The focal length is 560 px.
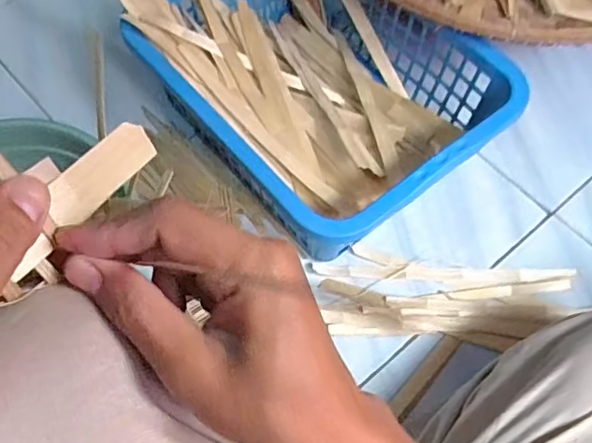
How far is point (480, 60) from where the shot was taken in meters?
0.686

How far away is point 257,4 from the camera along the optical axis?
859 millimetres

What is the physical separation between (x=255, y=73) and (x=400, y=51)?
20.3 cm

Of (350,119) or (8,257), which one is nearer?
(8,257)

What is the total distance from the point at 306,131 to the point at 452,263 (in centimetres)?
24.3

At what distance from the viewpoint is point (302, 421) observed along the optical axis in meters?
0.215

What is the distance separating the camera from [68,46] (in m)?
0.837

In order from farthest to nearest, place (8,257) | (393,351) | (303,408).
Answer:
(393,351), (303,408), (8,257)

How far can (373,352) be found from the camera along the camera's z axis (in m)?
0.658

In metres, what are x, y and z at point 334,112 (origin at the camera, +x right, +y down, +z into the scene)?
(0.043, -0.127, 0.698)

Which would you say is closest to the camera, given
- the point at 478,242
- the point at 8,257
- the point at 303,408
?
the point at 8,257

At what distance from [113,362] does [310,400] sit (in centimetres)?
7.9

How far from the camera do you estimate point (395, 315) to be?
26.51 inches

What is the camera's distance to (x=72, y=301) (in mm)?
217

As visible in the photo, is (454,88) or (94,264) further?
(454,88)

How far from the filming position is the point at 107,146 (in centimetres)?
24.2

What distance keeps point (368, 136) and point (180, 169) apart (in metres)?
0.248

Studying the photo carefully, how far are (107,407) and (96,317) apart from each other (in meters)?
0.036

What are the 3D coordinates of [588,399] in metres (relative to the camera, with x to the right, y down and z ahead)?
(0.258, 0.160, 0.509)

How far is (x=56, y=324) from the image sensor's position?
0.686 feet

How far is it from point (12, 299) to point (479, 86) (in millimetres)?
621

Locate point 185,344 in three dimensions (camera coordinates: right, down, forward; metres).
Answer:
(-0.043, 0.048, 0.211)

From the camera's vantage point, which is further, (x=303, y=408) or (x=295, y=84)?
(x=295, y=84)
